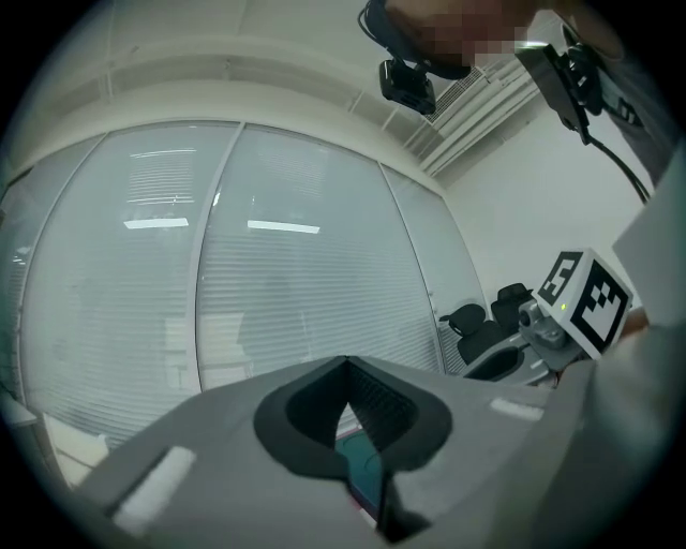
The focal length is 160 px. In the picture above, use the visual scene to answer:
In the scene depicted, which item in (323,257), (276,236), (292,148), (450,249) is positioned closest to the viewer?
(276,236)

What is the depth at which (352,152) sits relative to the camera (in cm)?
105.0

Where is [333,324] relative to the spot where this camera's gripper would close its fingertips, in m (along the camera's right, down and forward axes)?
(-0.046, 0.123, 0.443)

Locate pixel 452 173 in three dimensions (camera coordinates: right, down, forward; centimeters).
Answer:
(146.4, -137.6, 173.4)

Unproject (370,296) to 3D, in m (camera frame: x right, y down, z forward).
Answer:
(0.107, 0.092, 0.666)

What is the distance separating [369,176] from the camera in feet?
3.340

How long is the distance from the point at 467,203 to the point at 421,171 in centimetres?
68.2

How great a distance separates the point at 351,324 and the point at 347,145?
1275 mm

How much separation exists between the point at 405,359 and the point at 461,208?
6.293ft

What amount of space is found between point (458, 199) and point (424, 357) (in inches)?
76.54

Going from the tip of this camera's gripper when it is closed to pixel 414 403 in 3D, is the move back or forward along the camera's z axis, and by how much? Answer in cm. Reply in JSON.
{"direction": "back", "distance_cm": 5.4}

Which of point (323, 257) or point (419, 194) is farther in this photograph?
point (419, 194)

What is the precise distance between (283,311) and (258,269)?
161 mm

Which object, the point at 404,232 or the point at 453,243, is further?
the point at 453,243

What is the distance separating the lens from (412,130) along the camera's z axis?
5.371ft

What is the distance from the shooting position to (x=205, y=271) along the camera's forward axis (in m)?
0.411

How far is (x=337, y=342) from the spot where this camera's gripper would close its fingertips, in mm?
463

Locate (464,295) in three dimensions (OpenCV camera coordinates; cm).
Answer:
(94.4, 16.5, 109.7)

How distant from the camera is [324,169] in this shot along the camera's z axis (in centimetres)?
82.6

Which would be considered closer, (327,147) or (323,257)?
(323,257)

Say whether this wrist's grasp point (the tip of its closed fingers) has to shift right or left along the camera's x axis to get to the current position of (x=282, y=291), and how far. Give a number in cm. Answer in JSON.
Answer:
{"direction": "left", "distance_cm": 21.4}

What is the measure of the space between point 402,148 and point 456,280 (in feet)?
5.782

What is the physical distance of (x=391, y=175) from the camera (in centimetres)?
120.0

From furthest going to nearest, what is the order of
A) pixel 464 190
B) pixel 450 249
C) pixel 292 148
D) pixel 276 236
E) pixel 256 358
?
pixel 464 190, pixel 450 249, pixel 292 148, pixel 276 236, pixel 256 358

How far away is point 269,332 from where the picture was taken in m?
0.448

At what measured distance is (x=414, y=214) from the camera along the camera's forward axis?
110.9 cm

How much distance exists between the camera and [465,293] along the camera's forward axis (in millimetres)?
1119
